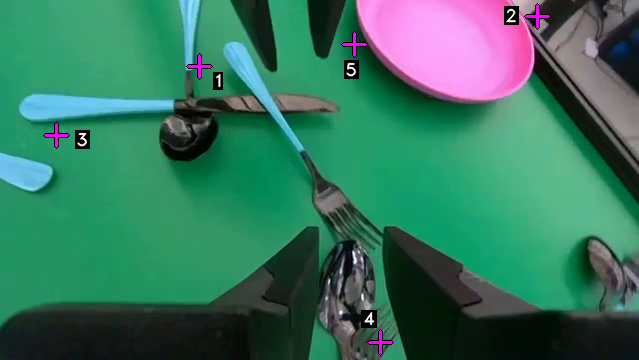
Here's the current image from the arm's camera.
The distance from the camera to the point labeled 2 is 1501 millimeters.
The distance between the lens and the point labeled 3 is 226 millimeters.
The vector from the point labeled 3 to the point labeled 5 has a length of 262 millimeters.
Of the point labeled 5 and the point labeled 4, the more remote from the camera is the point labeled 5.
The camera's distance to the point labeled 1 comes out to 274 millimeters.
